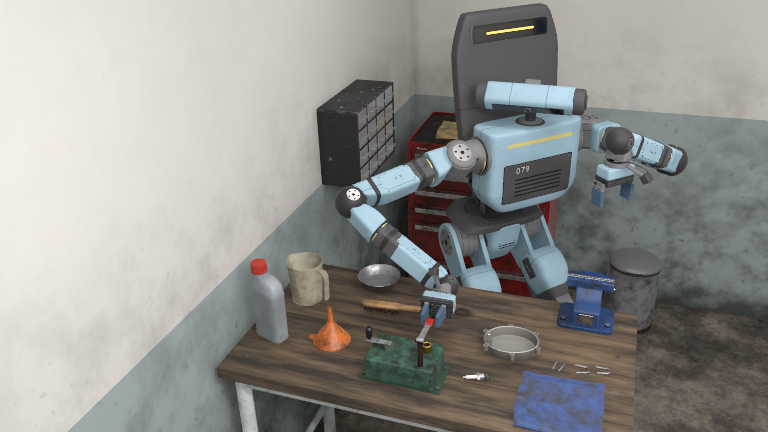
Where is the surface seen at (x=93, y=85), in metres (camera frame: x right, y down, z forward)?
(-0.606, -0.272, 1.436)

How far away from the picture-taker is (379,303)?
7.353 ft

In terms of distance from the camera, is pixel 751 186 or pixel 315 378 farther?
pixel 751 186

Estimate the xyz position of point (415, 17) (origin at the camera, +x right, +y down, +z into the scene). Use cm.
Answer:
(15.8, -99.3, 344.5)

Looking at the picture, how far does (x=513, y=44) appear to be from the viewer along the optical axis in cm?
240.9

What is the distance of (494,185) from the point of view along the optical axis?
2.371 meters

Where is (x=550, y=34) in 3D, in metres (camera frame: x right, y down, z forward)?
(0.596, -0.650, 2.465)

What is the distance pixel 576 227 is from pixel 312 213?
5.505ft

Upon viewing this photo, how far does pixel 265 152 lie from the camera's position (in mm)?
2175

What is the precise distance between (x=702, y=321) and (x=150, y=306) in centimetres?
287.6

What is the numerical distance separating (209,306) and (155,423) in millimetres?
347

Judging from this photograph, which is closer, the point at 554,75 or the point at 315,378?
the point at 315,378

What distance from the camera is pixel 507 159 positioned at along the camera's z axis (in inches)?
92.07

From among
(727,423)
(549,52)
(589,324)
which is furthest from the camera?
(727,423)

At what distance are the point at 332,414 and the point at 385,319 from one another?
0.775m

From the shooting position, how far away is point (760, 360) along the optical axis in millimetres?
3241

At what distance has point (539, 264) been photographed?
2.715 meters

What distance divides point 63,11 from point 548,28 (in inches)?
65.70

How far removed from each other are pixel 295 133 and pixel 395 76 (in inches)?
42.32

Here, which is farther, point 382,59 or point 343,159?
point 382,59

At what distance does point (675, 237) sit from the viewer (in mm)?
3494

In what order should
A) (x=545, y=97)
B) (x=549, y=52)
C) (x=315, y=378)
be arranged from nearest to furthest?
(x=315, y=378)
(x=545, y=97)
(x=549, y=52)

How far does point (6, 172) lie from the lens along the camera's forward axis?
4.129 ft
